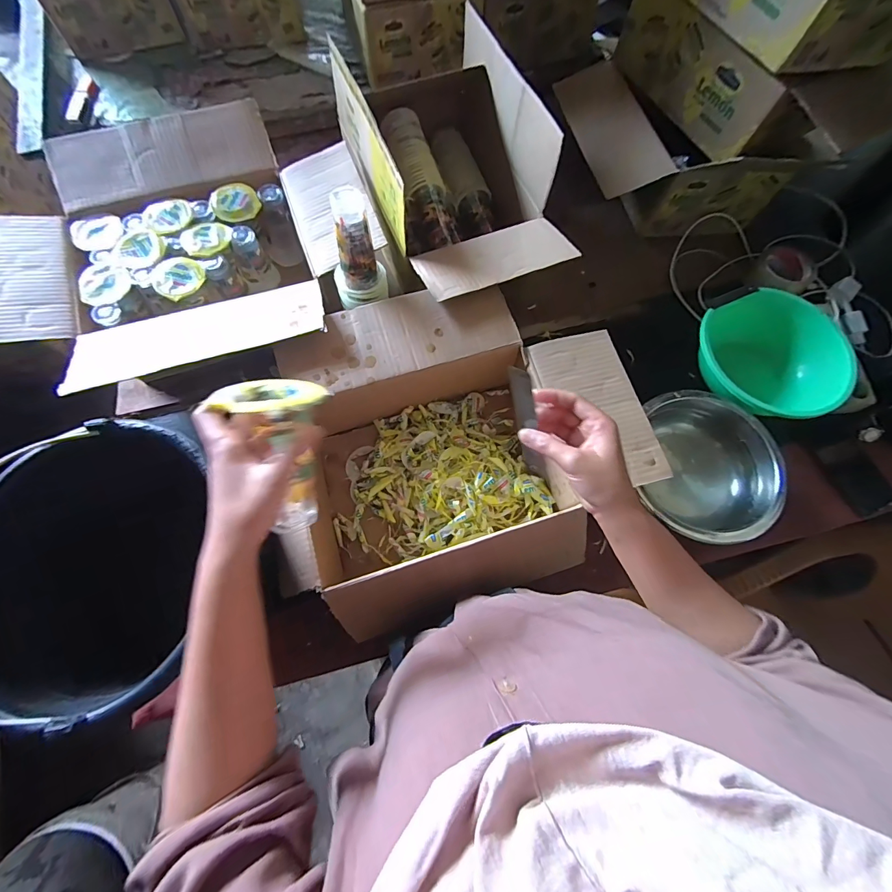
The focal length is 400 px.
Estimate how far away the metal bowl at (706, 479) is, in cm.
61.6
